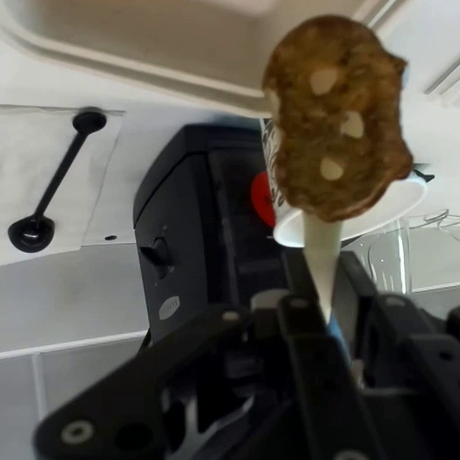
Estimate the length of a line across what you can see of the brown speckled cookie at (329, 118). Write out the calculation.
Physical span: about 3.5 cm
Opposite edges: (275, 122), (398, 114)
Span in the image = sqrt((398 - 275)^2 + (122 - 114)^2) = 123 px
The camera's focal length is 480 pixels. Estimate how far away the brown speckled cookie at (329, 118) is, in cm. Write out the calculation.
Distance = focal length * physical span / span in the image = 480 * 3.5 / 123 = 13.7 cm
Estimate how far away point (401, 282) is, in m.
0.564
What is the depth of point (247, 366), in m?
0.120
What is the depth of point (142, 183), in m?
0.411
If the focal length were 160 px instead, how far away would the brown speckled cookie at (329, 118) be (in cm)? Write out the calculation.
Distance = focal length * physical span / span in the image = 160 * 3.5 / 123 = 4.6 cm
